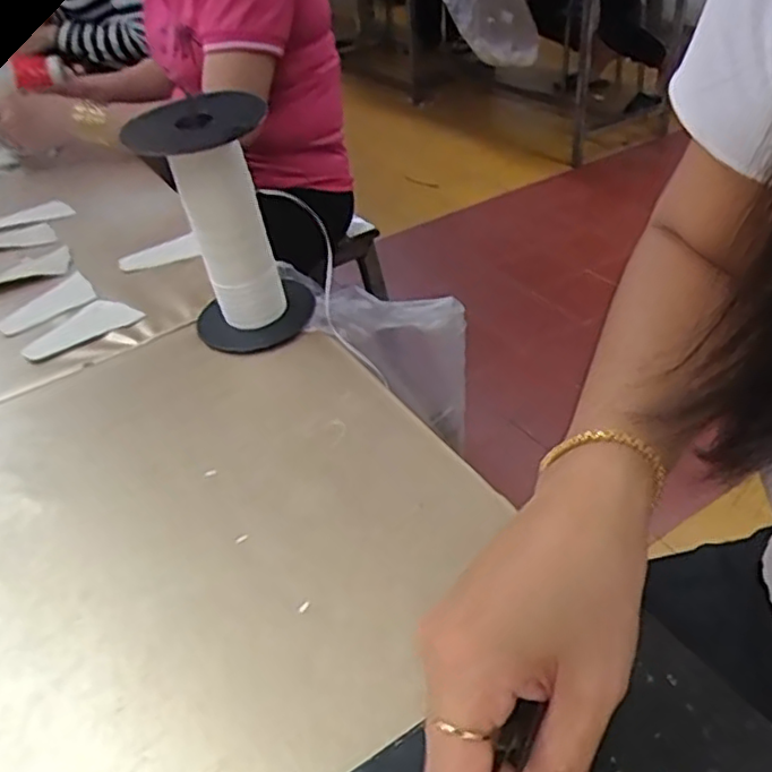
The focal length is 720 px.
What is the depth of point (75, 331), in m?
0.610
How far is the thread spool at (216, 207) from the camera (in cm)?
53.5
